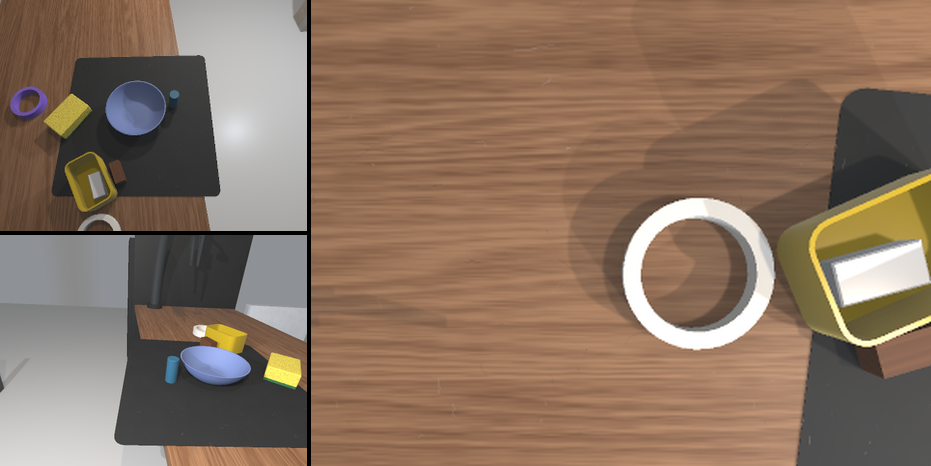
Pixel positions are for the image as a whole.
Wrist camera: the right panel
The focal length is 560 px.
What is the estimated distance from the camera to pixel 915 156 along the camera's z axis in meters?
0.402

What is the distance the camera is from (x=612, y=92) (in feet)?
1.306

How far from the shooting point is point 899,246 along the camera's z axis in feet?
1.193

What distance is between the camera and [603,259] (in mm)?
392

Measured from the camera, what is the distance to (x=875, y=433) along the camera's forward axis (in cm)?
39.1

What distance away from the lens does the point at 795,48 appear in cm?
40.4

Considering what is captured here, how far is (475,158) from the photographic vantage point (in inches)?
15.45

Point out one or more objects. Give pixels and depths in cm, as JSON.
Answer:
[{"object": "block", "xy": [875, 271], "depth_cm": 36.2}]

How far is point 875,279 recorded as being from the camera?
0.362 metres
